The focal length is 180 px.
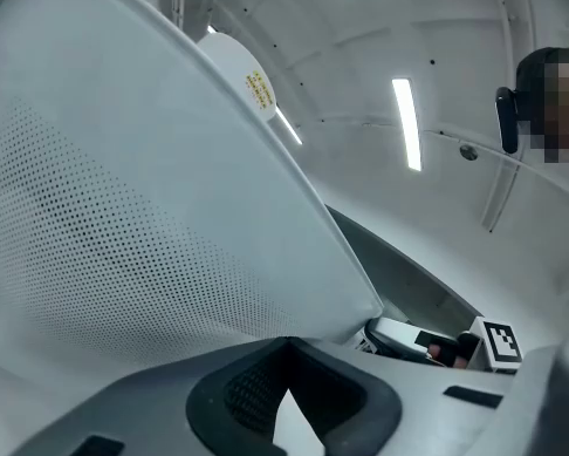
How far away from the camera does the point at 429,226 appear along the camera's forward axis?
8.691 feet

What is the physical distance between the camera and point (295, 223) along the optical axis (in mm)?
100

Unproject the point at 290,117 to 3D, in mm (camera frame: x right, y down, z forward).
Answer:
(180, -3266, 4889)

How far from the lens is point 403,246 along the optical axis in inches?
108.91

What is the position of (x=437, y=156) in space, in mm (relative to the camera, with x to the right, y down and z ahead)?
(2464, -1248, 2291)

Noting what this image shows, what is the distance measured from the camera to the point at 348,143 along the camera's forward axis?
410.4 cm

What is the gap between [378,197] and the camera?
357.7 cm

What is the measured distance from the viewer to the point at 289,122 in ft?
13.383

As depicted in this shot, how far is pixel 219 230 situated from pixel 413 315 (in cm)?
646.1

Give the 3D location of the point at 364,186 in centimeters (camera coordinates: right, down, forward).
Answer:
(186.8, -99.5, 393.6)

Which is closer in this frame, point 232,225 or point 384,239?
point 232,225

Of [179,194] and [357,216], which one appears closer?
[179,194]

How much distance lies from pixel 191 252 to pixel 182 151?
0.047 metres

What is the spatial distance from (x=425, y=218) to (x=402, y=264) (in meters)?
2.354

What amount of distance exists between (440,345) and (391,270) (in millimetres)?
5795

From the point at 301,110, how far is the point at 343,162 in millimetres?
1828

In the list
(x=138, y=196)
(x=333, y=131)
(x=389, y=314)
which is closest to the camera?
(x=138, y=196)

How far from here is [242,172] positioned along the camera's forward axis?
0.265 ft

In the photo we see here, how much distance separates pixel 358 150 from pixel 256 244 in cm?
465.8

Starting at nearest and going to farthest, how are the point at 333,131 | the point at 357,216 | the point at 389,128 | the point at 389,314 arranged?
the point at 389,128 < the point at 357,216 < the point at 333,131 < the point at 389,314

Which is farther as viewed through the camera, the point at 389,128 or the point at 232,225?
the point at 389,128

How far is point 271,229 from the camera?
0.097 m

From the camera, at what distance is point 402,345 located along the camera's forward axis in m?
0.145
